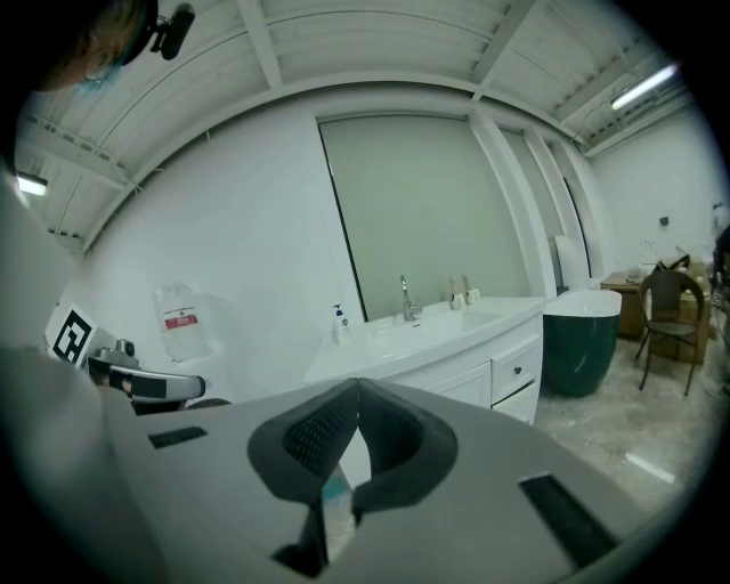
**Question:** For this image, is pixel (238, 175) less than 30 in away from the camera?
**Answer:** no

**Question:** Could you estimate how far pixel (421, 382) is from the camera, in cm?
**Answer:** 49.1 cm

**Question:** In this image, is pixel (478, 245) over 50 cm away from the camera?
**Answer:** yes

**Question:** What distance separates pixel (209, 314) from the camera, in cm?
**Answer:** 88.6 cm

